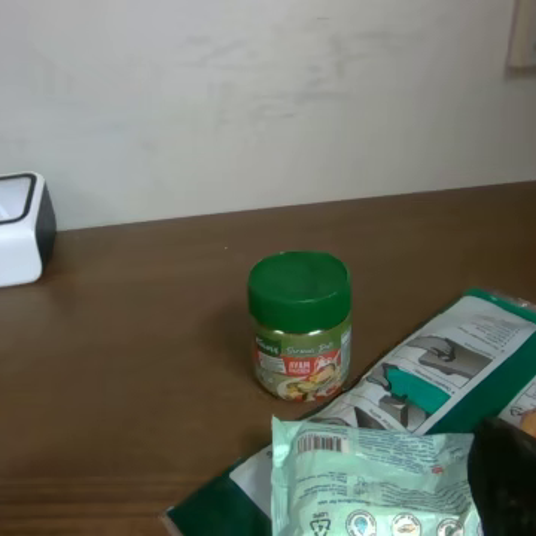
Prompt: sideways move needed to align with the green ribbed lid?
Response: Right by 5 cm

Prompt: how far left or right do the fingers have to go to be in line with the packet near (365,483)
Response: Right by 7 cm

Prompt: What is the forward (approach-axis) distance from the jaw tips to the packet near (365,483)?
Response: 9 cm

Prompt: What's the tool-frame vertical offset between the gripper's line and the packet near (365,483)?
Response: Down by 11 cm

